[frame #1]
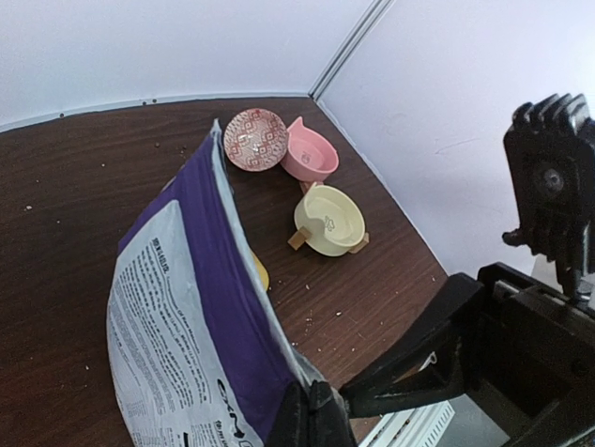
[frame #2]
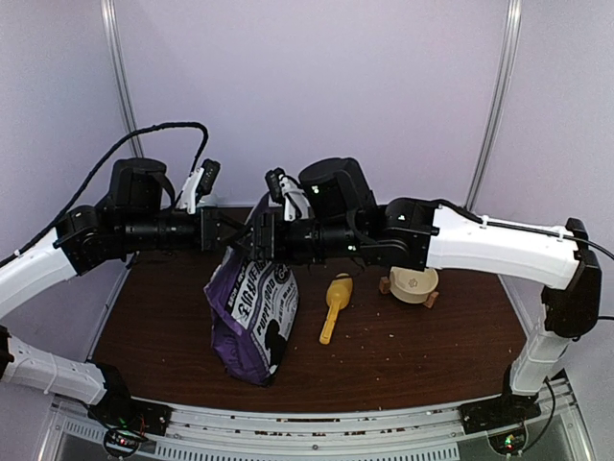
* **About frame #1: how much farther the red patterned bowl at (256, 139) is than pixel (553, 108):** 51.9 cm.
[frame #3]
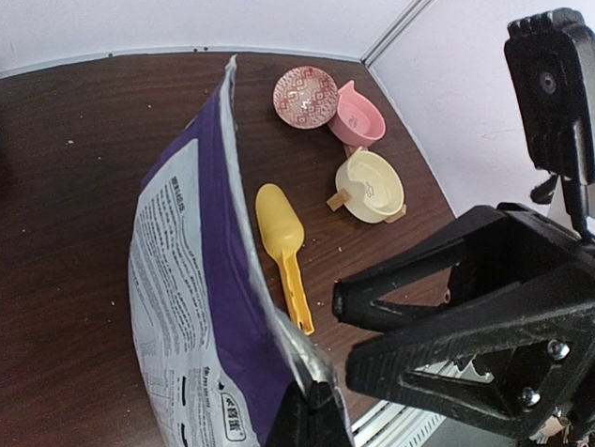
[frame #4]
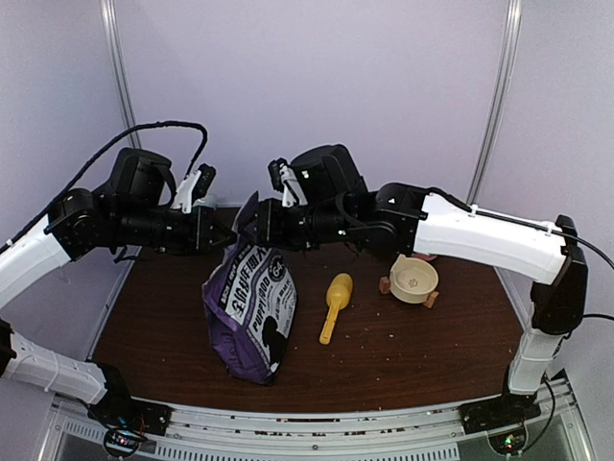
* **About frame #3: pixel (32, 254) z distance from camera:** 28.7 cm.
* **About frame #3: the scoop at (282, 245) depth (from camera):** 42.5 cm.
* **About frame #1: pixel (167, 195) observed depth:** 14.3 cm.
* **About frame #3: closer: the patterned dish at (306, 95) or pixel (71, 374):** Pixel (71, 374).
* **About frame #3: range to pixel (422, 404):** 8.4 cm.
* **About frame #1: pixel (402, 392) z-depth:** 12.2 cm.
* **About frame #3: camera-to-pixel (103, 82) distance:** 41.9 cm.
